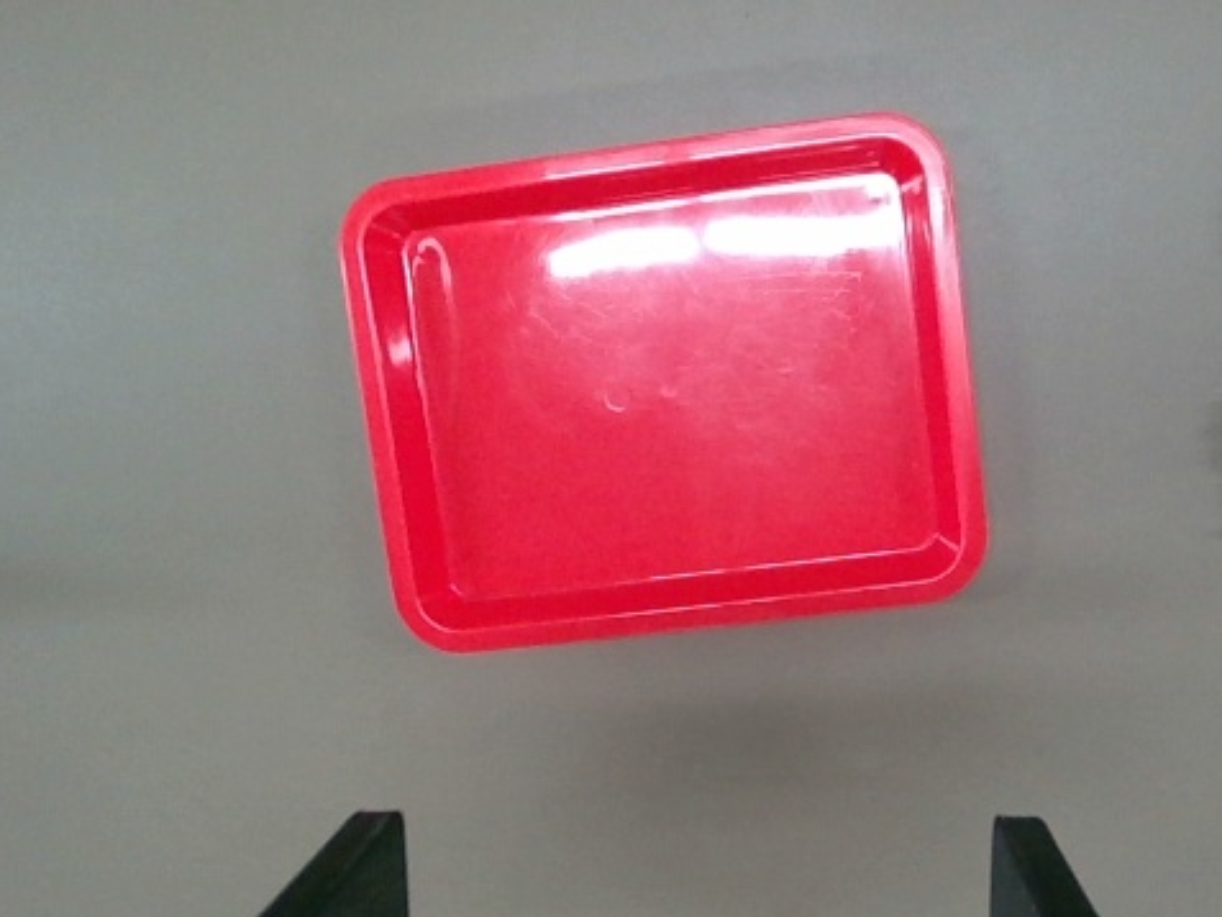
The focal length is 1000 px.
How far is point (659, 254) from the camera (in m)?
0.56
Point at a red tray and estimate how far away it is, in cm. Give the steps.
Location: (667, 380)
Opposite edges: (368, 418), (966, 350)
Size in the image = √((966 − 368)² + (418 − 350)²) = 602 px
Physical size ≈ 32.9 cm
Depth = focal length × physical size ÷ size in the image = 1000 × 32.9 ÷ 602 = 54.7 cm
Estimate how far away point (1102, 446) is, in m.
0.56
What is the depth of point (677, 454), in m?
0.57
